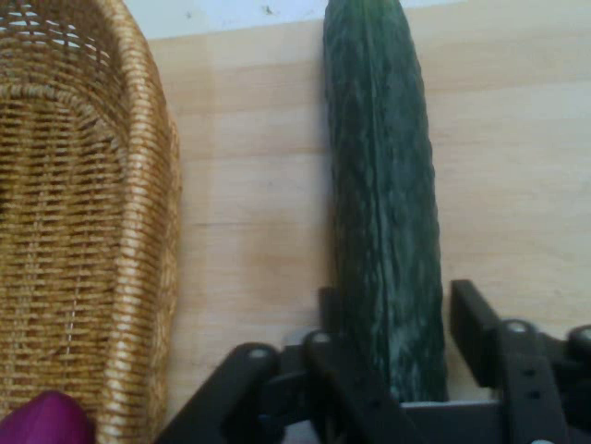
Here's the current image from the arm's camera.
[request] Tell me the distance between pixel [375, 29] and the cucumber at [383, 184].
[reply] approximately 0.065 metres
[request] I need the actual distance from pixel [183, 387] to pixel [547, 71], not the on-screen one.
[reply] approximately 0.200 metres
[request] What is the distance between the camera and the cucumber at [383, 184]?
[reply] approximately 0.186 metres
